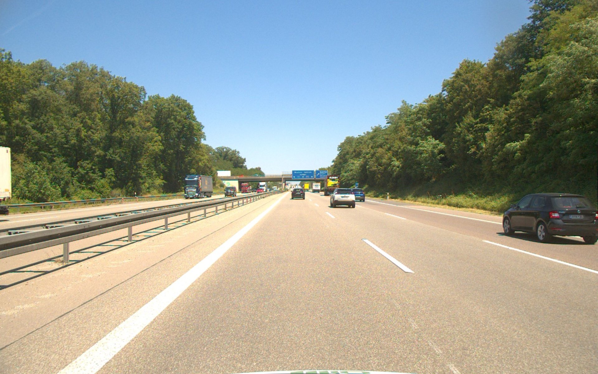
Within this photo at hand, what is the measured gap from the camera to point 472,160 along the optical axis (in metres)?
51.7

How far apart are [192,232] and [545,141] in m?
29.9

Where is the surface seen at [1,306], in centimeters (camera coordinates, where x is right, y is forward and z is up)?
(-383, 637, -148)

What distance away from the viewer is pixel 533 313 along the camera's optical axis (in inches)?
249

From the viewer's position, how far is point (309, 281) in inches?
327

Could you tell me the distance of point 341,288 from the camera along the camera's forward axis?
7.72m

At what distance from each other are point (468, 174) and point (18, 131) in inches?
2579

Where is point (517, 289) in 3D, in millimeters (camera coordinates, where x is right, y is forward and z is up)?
(3322, 7814, -1557)

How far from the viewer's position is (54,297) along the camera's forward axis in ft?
22.8

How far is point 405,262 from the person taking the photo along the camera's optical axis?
1053 cm

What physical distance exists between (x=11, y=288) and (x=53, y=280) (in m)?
0.63

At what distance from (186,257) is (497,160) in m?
37.3

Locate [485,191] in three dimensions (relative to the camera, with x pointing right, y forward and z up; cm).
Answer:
(1590, 4398, -62)

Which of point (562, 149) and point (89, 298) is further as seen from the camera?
point (562, 149)

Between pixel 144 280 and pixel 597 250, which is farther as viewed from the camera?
pixel 597 250

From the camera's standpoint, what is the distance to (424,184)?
6782cm

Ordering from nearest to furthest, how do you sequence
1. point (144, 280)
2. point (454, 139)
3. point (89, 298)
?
point (89, 298), point (144, 280), point (454, 139)

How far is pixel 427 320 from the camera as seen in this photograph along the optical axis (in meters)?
5.90

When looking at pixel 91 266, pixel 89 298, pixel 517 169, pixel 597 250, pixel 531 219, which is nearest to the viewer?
pixel 89 298

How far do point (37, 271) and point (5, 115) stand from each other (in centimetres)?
7491

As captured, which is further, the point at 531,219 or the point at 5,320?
the point at 531,219

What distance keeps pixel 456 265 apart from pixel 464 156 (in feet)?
150

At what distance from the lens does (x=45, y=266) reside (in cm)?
970
